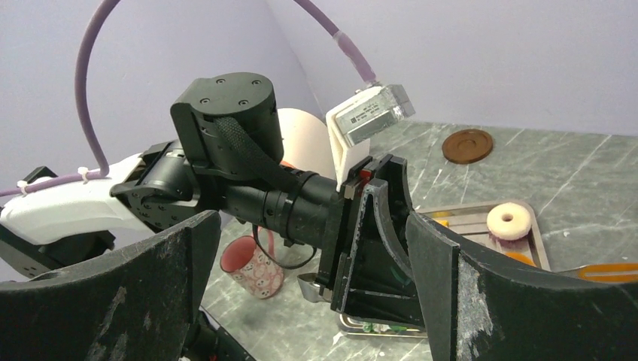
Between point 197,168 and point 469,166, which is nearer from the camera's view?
point 197,168

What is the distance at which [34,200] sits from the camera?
32.7cm

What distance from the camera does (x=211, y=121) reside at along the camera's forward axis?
0.21m

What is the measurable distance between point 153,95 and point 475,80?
75.1cm

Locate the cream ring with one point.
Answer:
(508, 221)

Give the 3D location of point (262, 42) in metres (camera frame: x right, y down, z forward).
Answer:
(-0.183, -0.403, 0.959)

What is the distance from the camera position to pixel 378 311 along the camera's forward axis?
23.3 centimetres

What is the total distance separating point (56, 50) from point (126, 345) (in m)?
0.79

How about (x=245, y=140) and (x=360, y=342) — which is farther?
(x=360, y=342)

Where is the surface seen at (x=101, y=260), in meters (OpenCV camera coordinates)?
(-0.061, 0.022, 0.088)

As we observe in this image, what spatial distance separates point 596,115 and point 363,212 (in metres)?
0.67

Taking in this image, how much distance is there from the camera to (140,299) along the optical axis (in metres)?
0.09

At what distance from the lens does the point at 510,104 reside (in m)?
0.72

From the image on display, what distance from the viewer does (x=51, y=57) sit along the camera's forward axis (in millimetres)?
631

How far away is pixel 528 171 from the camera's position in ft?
2.12

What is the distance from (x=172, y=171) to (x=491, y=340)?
262 millimetres

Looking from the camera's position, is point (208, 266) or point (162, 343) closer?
point (162, 343)

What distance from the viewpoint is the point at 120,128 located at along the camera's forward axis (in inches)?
28.96
